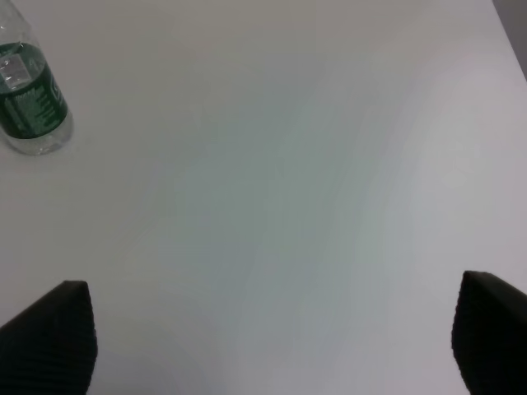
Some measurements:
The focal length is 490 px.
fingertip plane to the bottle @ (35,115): 25 cm.
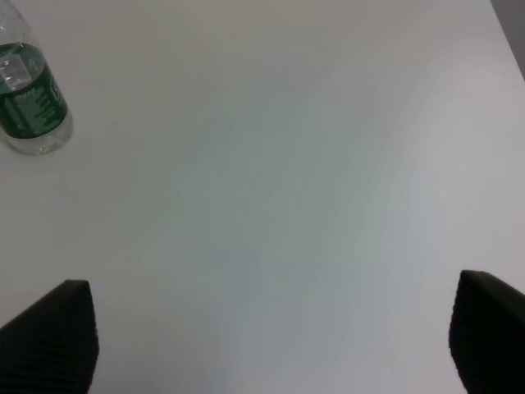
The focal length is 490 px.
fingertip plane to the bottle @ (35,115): 25 cm.
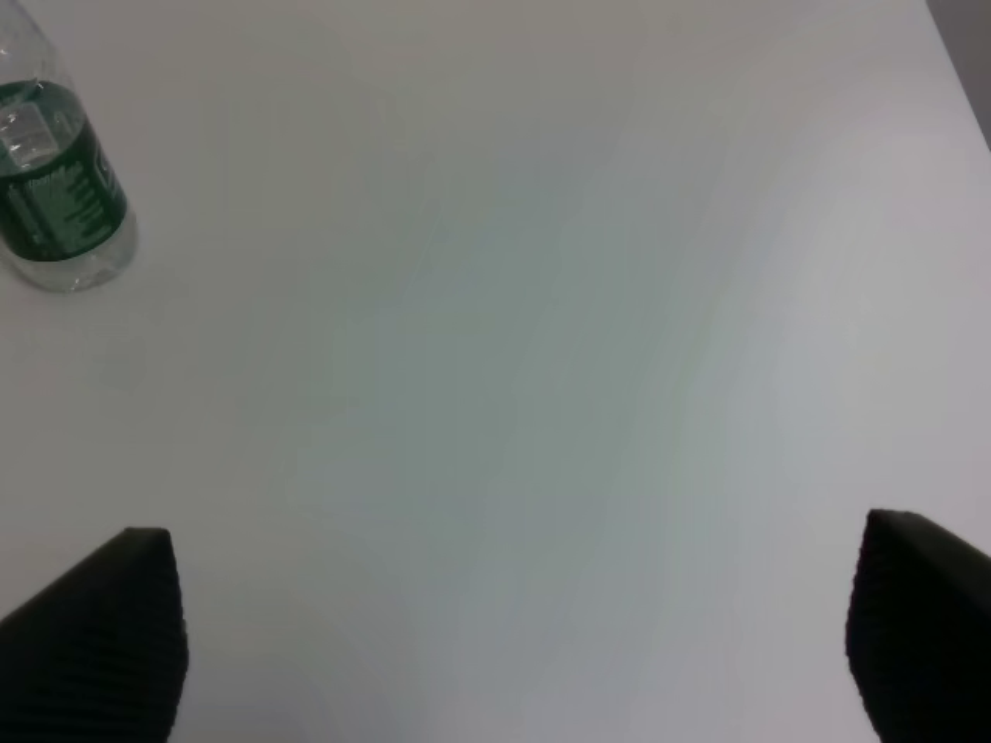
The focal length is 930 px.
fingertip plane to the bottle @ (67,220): 25 cm.
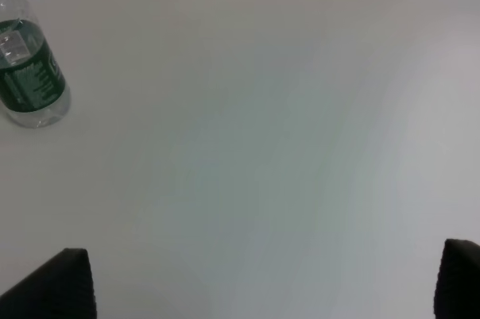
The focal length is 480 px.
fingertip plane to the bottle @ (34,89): 25 cm.
